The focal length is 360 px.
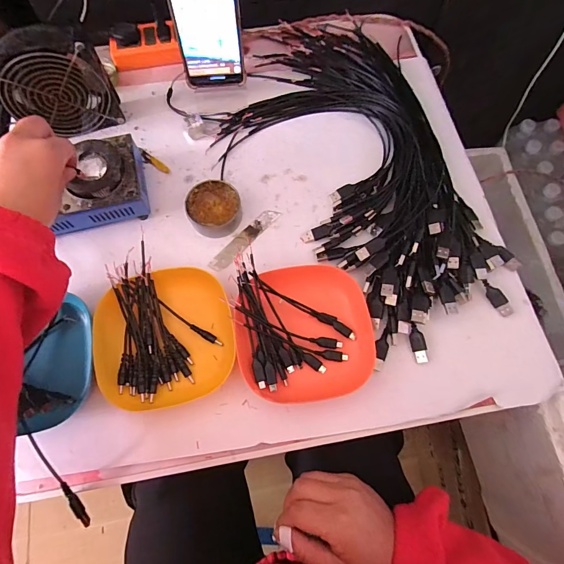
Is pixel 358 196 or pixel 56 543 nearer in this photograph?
pixel 358 196

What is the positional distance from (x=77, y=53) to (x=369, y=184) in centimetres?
35.9

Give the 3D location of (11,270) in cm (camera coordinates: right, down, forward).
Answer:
(-20.3, -0.9, 26.8)

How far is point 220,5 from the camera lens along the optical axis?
1.336ft

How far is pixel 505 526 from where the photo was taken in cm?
50.4

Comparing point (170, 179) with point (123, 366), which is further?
point (170, 179)

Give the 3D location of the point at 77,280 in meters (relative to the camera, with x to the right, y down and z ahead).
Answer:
(-0.234, -0.002, 0.407)

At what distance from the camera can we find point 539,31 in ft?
2.021

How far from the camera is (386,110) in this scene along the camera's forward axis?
1.523 ft

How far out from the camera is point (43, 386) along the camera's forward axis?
0.374 m

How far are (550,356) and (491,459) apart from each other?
0.217 m

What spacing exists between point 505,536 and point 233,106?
71.7cm

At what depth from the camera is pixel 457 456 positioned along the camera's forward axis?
2.016ft

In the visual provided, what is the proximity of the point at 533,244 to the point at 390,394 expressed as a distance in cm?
59.6

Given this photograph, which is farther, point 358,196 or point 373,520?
point 358,196

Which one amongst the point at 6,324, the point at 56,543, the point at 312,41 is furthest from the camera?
the point at 56,543

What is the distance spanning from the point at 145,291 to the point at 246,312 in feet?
0.362

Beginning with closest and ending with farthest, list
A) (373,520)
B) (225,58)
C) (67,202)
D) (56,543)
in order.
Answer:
(373,520) → (67,202) → (225,58) → (56,543)

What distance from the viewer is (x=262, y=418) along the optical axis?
0.365m

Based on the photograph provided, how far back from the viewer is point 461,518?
1.992 ft

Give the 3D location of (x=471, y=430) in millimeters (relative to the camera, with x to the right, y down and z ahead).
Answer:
(297, 232, 559)

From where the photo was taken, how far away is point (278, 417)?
0.367 meters

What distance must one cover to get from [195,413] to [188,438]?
0.077ft
